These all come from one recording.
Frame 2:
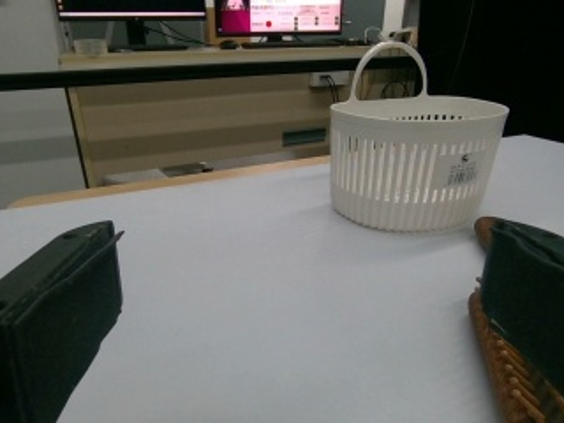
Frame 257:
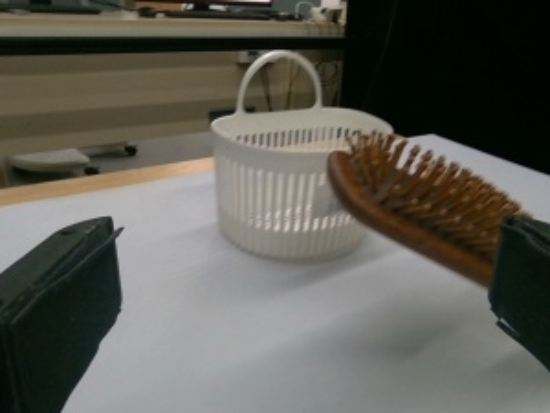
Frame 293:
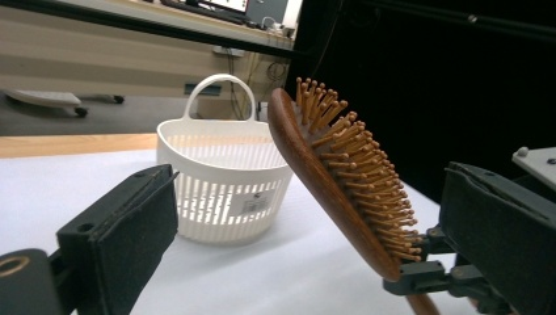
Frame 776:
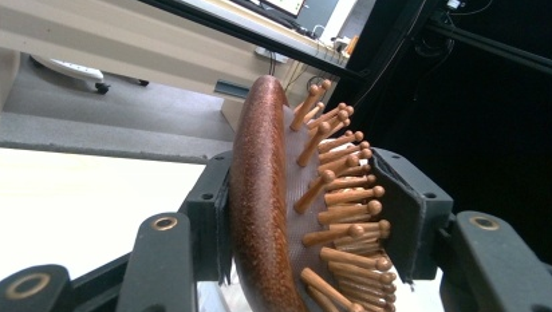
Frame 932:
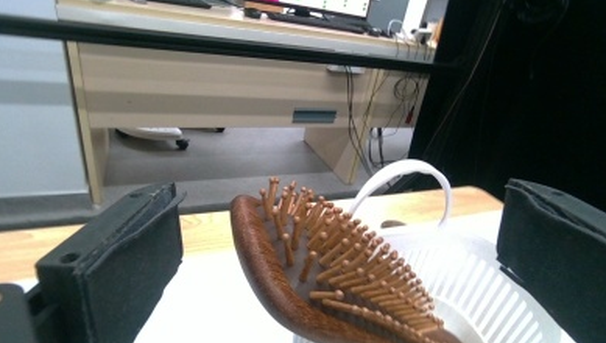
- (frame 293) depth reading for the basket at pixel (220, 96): 1647 mm
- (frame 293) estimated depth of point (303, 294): 282 mm
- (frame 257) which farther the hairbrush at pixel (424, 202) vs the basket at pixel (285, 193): the basket
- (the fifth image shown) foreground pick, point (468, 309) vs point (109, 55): point (468, 309)
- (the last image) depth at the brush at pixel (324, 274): 128 mm
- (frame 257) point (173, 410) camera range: 211 mm
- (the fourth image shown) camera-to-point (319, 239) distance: 85 mm
